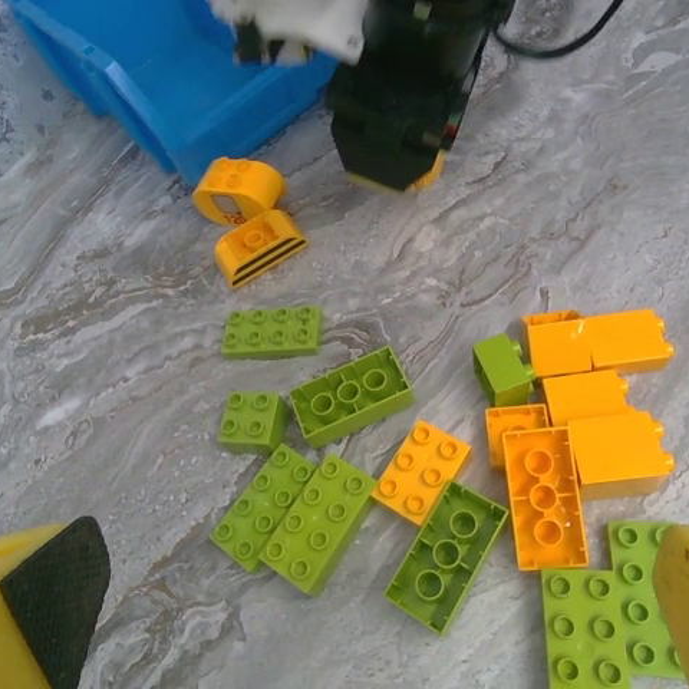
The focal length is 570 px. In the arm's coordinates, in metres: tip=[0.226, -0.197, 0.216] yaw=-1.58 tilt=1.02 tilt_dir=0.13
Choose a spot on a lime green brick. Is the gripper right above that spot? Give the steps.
Lime green brick: at (254, 516)
Going straight down, the gripper lands at: (471, 647)
Gap right in the image ≈ -0.109 m
Gap up in the image ≈ 0.063 m
Image right, in the arm's axes = (cos(yaw), sin(yaw)) = (cos(-1.58), sin(-1.58)) = (-0.009, -1.000)
Image up, in the arm's axes = (-sin(yaw), cos(yaw)) = (1.000, -0.009)
Move = gap right × image right + gap up × image up = -0.109 × (-0.009, -1.000) + 0.063 × (1.000, -0.009) = (0.064, 0.108) m
New position = tip + move = (0.226, -0.197) + (0.064, 0.108) = (0.290, -0.089) m
Distance to move = √(0.064² + 0.108²) = 0.126 m
Lined up (within 0.02 m)? 0.126 ≥ 0.02, so no
